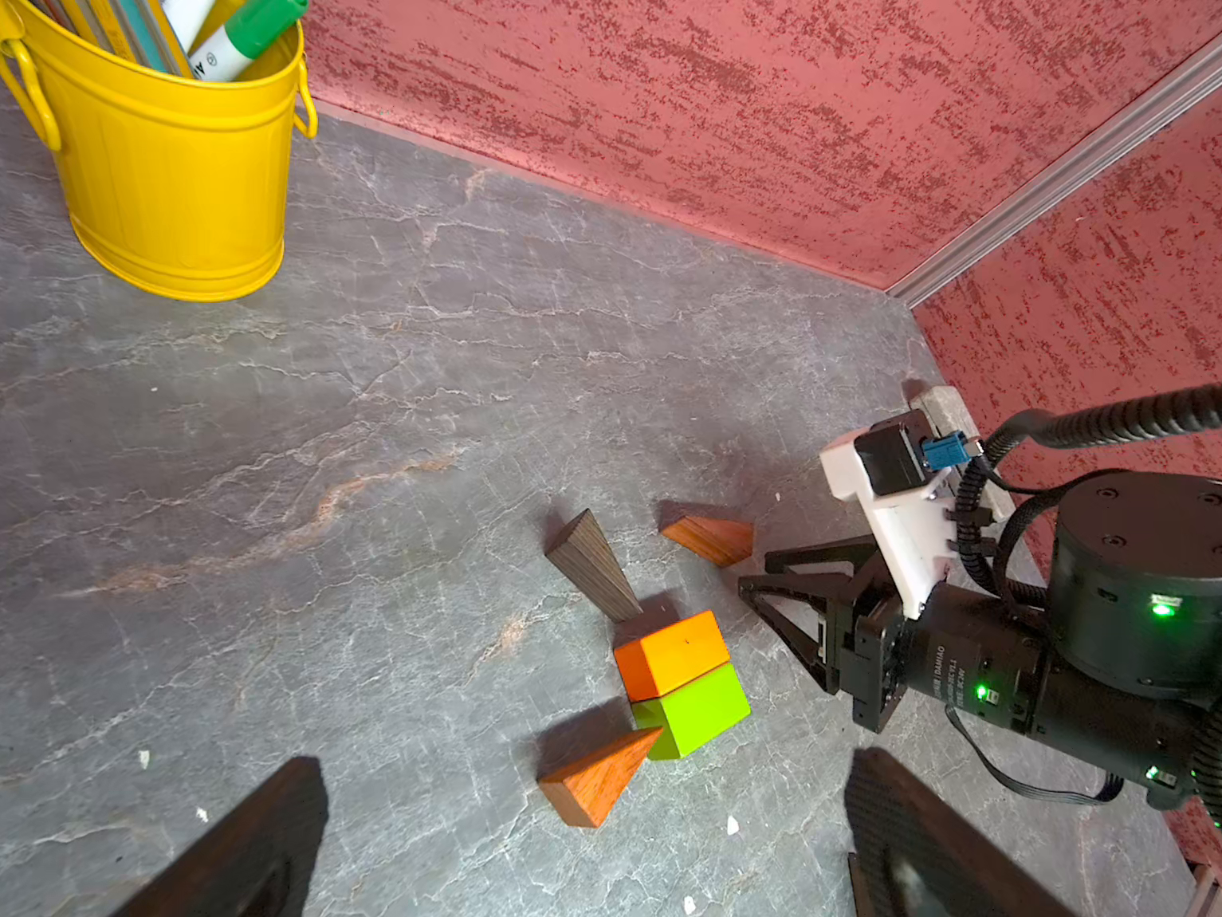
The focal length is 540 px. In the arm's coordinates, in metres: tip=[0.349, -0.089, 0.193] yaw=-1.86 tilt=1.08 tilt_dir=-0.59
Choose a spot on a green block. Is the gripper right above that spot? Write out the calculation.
Green block: pixel (701, 709)
Where the gripper would land: (379, 800)
Offset right in the image ≈ 0.162 m
Offset up in the image ≈ 0.042 m
Image right, in the arm's axes = (cos(yaw), sin(yaw)) = (cos(-1.86), sin(-1.86)) = (-0.285, -0.958)
Image up, in the arm's axes = (-sin(yaw), cos(yaw)) = (0.958, -0.285)
Move = offset right · image right + offset up · image up = 0.162 · (-0.285, -0.958) + 0.042 · (0.958, -0.285) = (-0.006, -0.167) m
Goal = tip + move = (0.349, -0.089) + (-0.006, -0.167) = (0.343, -0.256) m
Distance to move = √((-0.006)² + (-0.167)²) = 0.167 m
Lined up (within 0.02 m)? 0.167 ≥ 0.02, so no
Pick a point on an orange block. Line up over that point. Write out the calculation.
Orange block: pixel (659, 663)
Where the gripper would land: (379, 800)
Offset right in the image ≈ 0.133 m
Offset up in the image ≈ 0.062 m
Image right, in the arm's axes = (cos(yaw), sin(yaw)) = (cos(-1.86), sin(-1.86)) = (-0.285, -0.958)
Image up, in the arm's axes = (-sin(yaw), cos(yaw)) = (0.958, -0.285)
Move = offset right · image right + offset up · image up = 0.133 · (-0.285, -0.958) + 0.062 · (0.958, -0.285) = (0.021, -0.145) m
Goal = tip + move = (0.349, -0.089) + (0.021, -0.145) = (0.370, -0.234) m
Distance to move = √(0.021² + (-0.145)²) = 0.147 m
Already lined up (within 0.02 m)? 0.147 ≥ 0.02, so no
